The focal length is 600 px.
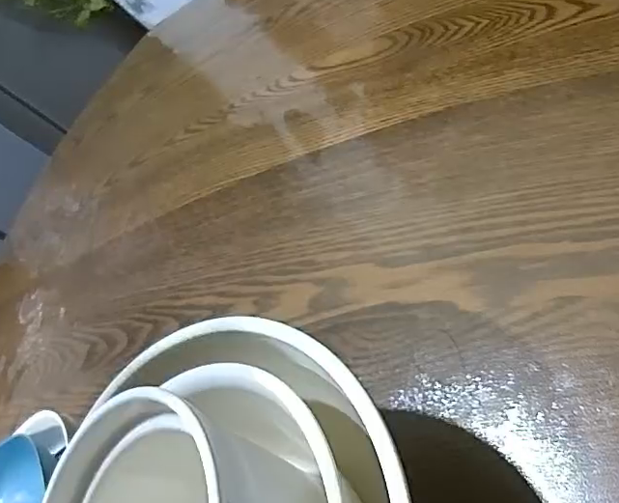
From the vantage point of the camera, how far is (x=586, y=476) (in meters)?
0.135

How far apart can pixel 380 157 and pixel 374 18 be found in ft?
0.407

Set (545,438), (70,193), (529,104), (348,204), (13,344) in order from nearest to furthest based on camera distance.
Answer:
(545,438) → (529,104) → (348,204) → (13,344) → (70,193)

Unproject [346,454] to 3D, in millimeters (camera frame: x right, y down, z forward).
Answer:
(8, 46, 129)

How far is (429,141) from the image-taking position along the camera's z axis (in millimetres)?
242

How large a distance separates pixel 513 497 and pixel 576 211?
96 mm

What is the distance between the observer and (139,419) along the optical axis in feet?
0.499

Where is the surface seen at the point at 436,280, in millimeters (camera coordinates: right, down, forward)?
(43, 9, 201)

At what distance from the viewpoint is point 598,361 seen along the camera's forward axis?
151 mm

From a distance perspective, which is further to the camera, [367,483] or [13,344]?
[13,344]

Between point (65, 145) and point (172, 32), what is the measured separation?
15.6 cm

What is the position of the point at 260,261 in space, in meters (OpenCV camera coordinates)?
(-0.022, 0.004, 0.265)

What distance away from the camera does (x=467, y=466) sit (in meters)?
0.157

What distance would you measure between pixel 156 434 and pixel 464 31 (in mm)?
231

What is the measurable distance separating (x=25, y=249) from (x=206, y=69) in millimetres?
226

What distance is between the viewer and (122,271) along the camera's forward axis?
34.6cm

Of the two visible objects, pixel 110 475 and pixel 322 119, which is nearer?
pixel 110 475

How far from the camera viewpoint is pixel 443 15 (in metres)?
0.293

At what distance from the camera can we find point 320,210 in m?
0.259

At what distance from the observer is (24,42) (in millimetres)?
1149

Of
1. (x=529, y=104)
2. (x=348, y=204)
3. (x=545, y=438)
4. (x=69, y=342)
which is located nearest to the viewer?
(x=545, y=438)

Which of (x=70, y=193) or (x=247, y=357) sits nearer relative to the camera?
(x=247, y=357)

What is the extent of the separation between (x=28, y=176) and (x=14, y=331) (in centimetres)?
93.1
